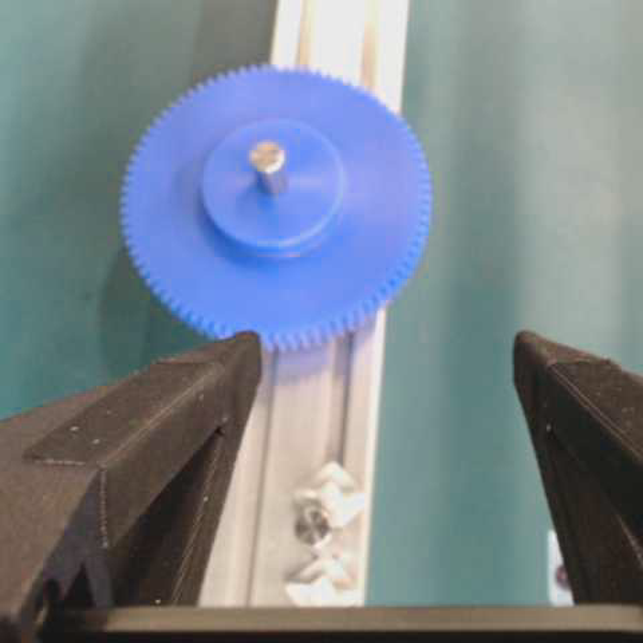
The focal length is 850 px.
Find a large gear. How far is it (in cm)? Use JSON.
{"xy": [296, 264], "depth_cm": 30.6}
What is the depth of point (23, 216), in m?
0.36
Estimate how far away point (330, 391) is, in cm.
32.1
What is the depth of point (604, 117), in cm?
38.3
